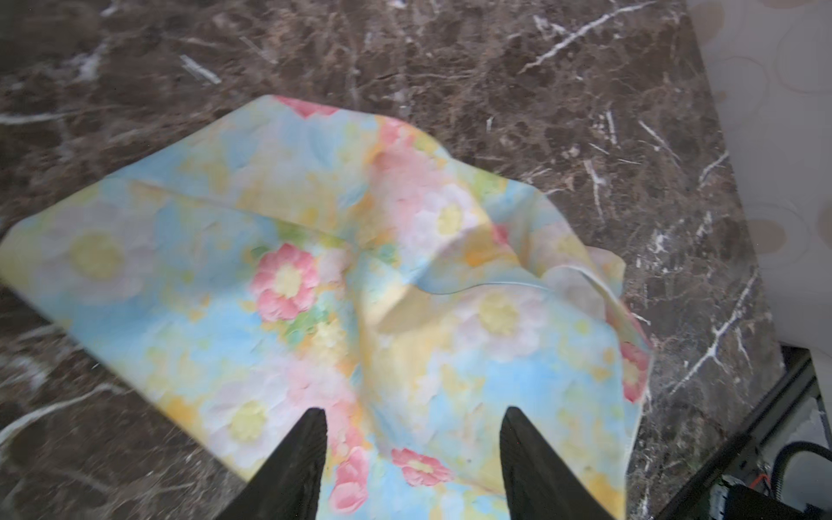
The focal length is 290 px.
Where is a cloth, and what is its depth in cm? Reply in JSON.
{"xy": [299, 264], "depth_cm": 20.4}
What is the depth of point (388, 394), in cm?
17.5
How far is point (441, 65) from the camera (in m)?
0.27
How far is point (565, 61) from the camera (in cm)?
32.6
